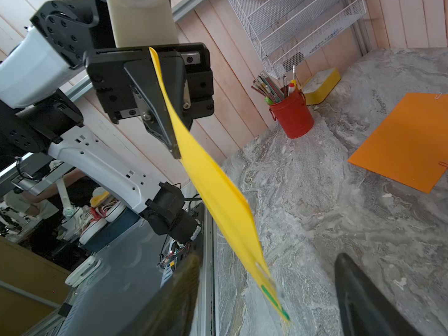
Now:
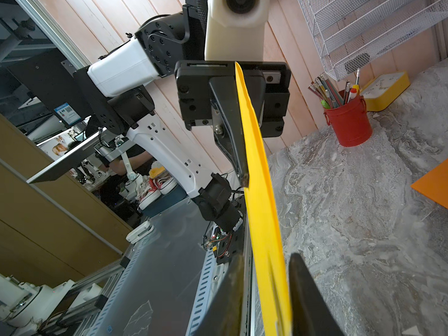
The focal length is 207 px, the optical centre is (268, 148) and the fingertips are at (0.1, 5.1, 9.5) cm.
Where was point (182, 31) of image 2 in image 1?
[89, 14]
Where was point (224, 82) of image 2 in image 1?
[140, 65]
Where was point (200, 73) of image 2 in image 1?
[112, 59]
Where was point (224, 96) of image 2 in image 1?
[142, 79]
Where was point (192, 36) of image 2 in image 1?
[103, 21]
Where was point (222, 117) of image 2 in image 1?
[144, 99]
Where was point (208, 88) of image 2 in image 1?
[124, 73]
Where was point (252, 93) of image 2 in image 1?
[170, 71]
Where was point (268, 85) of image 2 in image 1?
[189, 65]
